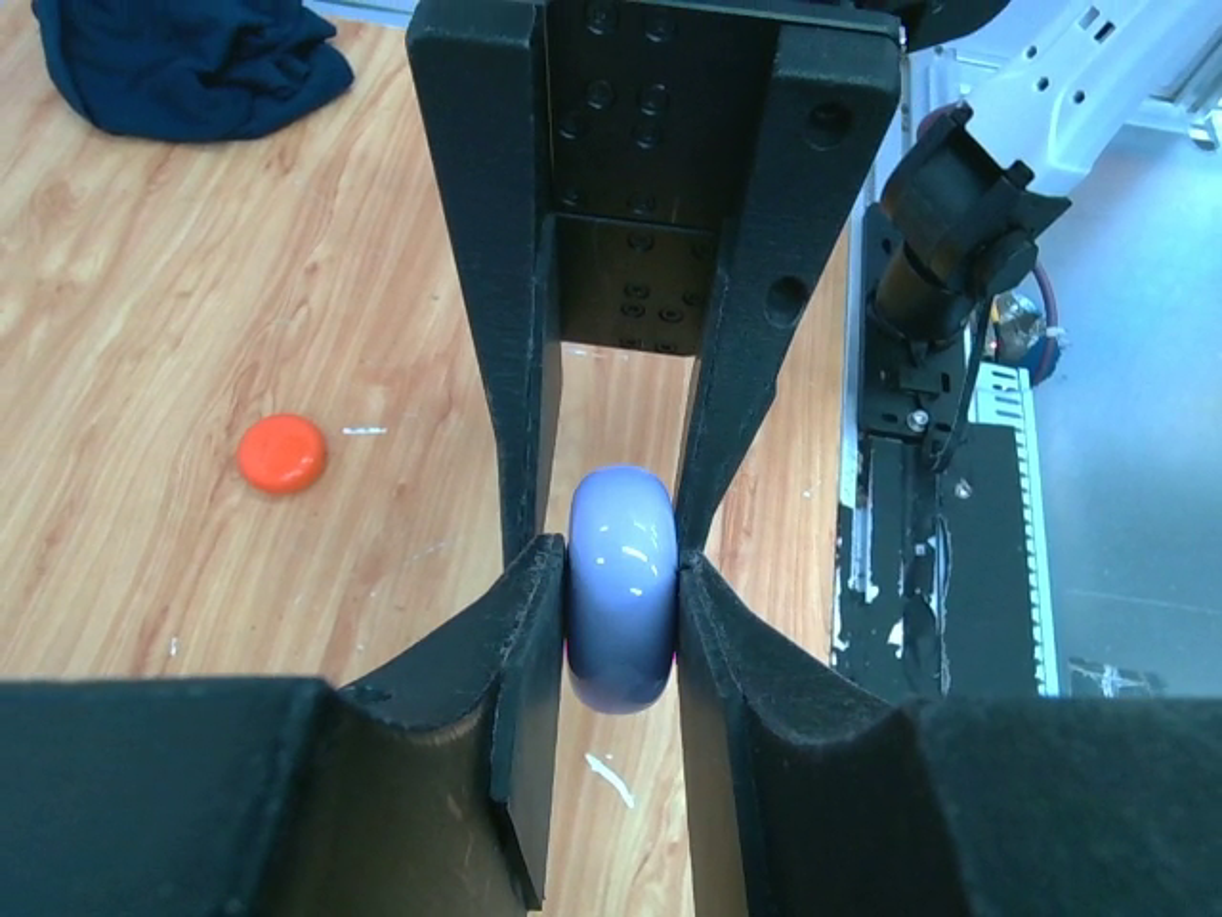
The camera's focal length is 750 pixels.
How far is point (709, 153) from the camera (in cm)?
14.6
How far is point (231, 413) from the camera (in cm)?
45.7
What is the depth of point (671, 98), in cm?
13.6
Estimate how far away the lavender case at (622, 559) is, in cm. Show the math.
Actual size ≈ 4.6 cm
Endpoints: (622, 465), (622, 713)
Size in pixels = 713 - 465 = 248 px
Distance = focal length * actual size / size in pixels = 750 * 4.6 / 248 = 13.9 cm
